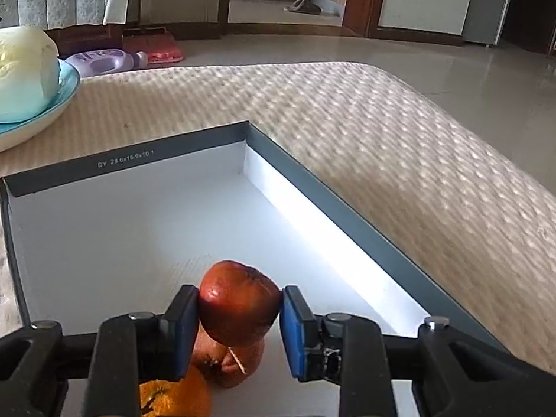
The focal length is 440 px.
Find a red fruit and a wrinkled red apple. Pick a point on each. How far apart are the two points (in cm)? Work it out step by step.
Red fruit: pixel (240, 301), depth ≈ 13.6 cm
Wrinkled red apple: pixel (227, 368), depth ≈ 17.1 cm
Gap in the image plane ≈ 3.8 cm
Depth gap = 17.1 - 13.6 = 3.5 cm
Straight-line distance = sqrt(gap in the image plane^2 + depth gap^2) = sqrt(3.8^2 + 3.5^2) = 5.2 cm
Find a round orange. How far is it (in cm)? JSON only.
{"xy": [187, 397], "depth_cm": 15.3}
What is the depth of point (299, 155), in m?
0.364
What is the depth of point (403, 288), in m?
0.211
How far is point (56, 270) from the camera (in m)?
0.231
